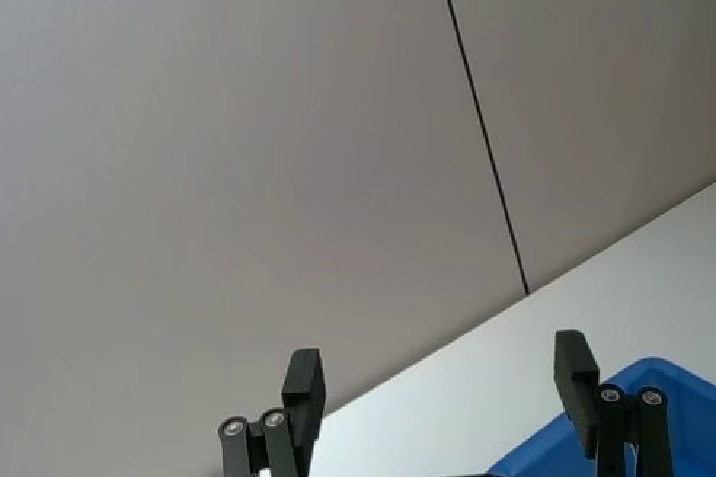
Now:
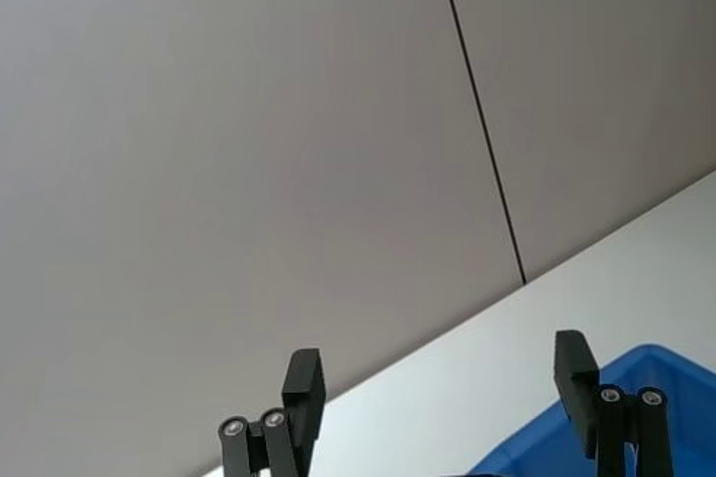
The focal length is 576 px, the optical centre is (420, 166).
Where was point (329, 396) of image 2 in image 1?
[331, 401]
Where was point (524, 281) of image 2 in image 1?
[527, 291]
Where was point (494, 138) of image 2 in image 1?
[495, 147]
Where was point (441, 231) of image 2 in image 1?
[443, 241]
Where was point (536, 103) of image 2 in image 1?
[538, 112]
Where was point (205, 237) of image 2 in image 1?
[205, 248]
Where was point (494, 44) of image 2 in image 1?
[495, 52]
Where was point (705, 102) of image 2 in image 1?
[709, 109]
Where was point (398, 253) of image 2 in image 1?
[399, 263]
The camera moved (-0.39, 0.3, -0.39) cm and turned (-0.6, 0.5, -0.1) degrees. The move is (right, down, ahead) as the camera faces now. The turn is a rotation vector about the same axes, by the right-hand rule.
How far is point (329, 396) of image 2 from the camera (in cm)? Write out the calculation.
Same point in image 1: (331, 401)
Lens distortion: small
Without the rotation = (331, 401) rotated by (0.6, -0.5, 0.1) degrees = (326, 394)
Parallax in x = 326 − 329 = -3 px, too small to triangulate
Depth by eye ≈ 52.8 cm
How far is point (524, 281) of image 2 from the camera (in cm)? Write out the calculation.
Same point in image 1: (527, 291)
Lens distortion: small
Without the rotation = (527, 291) rotated by (0.6, -0.5, 0.1) degrees = (521, 285)
Parallax in y = 285 − 281 = 4 px, too small to triangulate
Depth by eye ≈ 62.1 cm
